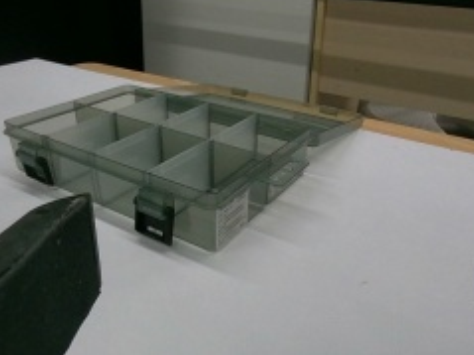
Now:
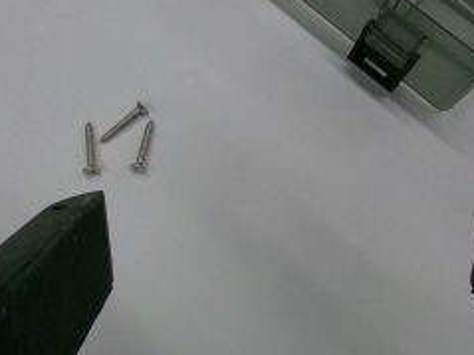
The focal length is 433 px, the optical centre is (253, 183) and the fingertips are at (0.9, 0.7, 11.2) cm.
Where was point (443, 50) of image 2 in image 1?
[180, 197]
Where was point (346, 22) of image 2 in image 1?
[132, 210]
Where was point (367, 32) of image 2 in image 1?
[137, 204]
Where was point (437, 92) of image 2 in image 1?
[204, 238]
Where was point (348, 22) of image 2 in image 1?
[133, 209]
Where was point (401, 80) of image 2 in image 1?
[172, 234]
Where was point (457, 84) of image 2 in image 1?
[211, 225]
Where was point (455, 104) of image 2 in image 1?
[223, 245]
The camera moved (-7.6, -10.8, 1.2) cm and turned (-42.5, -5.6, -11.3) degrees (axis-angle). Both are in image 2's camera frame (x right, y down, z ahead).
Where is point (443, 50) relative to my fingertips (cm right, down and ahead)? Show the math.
Same point in image 1: (180, 197)
Lens distortion: small
Without the rotation = (180, 197) rotated by (42.5, 5.6, 11.3) degrees = (246, -201)
Shift in y = -201 - 50 = -251 px
Pixels from centre = -201 - 183 = -384 px
Depth = (focal length * move down - pixels from centre * move ahead) / shift = (433 * (-10.8) - (-384) * 1.2) / (-251) = (-4676.4 - (-460.8)) / (-251) = -4215.6 / (-251) = 16.8 cm
Right of the camera = (x - centre x) * depth / focal length = (443 - 253) * 16.8 / 433 = 7.4 cm
Down from the camera = (y - centre y) * depth / focal length = (50 - 183) * 16.8 / 433 = -5.2 cm
From the fingertips = (right, down, depth) - fingertips = (7.4, -5.2, 16.8) - (0.9, 0.7, 11.2) = (6.5, -5.9, 5.6) cm
If I closed now, would that point be between the fingertips? no
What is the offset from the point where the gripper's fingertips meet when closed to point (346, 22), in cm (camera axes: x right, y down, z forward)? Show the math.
Same point in image 1: (132, 210)
Lens distortion: small
Without the rotation = (132, 210) rotated by (42.5, 5.6, 11.3) degrees = (184, -191)
Shift in y = -191 - 22 = -213 px
Pixels from centre = -191 - 183 = -374 px
Depth = (focal length * move down - pixels from centre * move ahead) / shift = (433 * (-10.8) - (-374) * 1.2) / (-213) = (-4676.4 - (-448.8)) / (-213) = -4227.6 / (-213) = 19.8 cm
Right of the camera = (x - centre x) * depth / focal length = (346 - 253) * 19.8 / 433 = 4.3 cm
Down from the camera = (y - centre y) * depth / focal length = (22 - 183) * 19.8 / 433 = -7.4 cm
From the fingertips = (right, down, depth) - fingertips = (4.3, -7.4, 19.8) - (0.9, 0.7, 11.2) = (3.4, -8.1, 8.6) cm
If I closed now, would that point be between the fingertips? no
